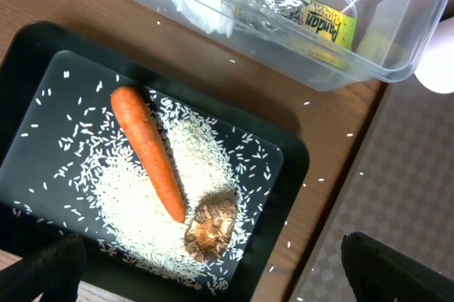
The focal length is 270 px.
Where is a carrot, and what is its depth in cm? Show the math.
Pixel: (129, 107)
Opposite edges: (118, 88), (184, 219)
Apparent span = √((184 − 118)² + (219 − 88)²) = 147 px
True span ≈ 13.3 cm
Depth = focal length × true span ÷ apparent span = 270 × 13.3 ÷ 147 = 24.4 cm
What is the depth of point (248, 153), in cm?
27.6
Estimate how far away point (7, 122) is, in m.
0.24
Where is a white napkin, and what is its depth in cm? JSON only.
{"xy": [211, 21], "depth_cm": 24.5}
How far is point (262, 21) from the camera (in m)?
0.19
